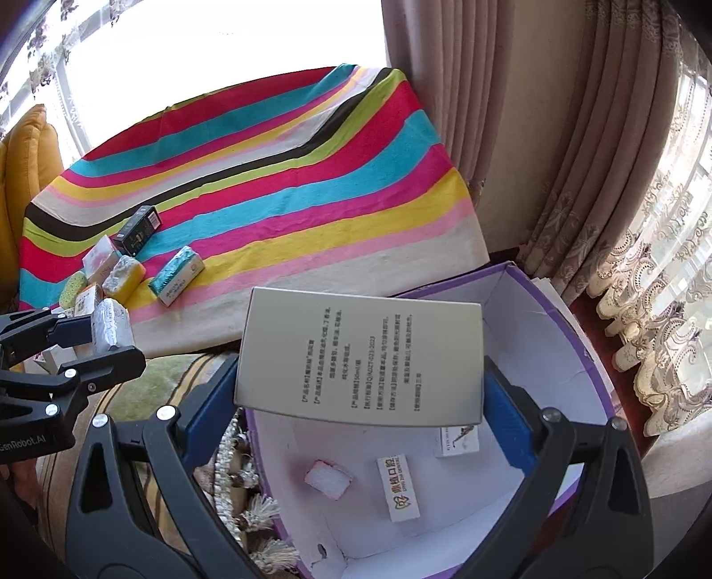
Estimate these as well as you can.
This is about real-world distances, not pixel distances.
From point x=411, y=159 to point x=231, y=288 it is 28.7 centimetres.
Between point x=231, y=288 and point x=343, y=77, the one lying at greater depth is point x=343, y=77.
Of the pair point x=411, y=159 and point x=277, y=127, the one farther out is point x=277, y=127.
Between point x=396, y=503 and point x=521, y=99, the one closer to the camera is point x=396, y=503.
